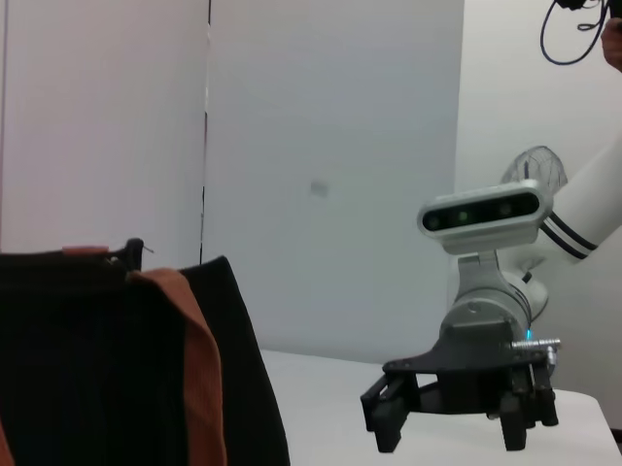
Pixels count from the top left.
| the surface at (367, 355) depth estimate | 34.3 in. |
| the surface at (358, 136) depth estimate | 33.6 in. |
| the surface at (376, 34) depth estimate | 32.7 in. |
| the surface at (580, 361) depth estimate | 88.0 in. |
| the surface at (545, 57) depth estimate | 84.9 in. |
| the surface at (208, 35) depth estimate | 35.5 in. |
